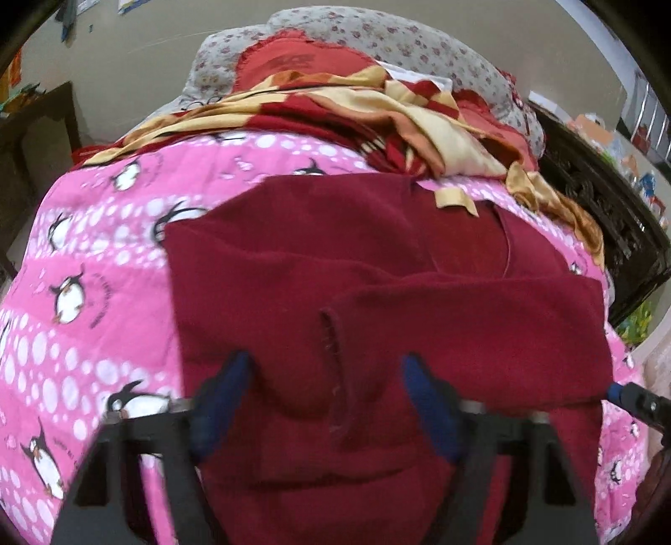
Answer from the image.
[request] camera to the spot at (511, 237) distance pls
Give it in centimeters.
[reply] 19.1 cm.
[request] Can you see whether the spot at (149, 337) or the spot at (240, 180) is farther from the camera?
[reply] The spot at (240, 180).
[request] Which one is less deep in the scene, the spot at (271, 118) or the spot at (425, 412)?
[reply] The spot at (425, 412).
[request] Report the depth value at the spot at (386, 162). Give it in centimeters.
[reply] 22.7 cm.
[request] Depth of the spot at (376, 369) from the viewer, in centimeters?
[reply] 13.7 cm.
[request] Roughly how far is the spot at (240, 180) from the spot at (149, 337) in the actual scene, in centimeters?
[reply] 14.0 cm.
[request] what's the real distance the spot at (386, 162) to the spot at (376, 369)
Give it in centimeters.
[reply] 19.4 cm.
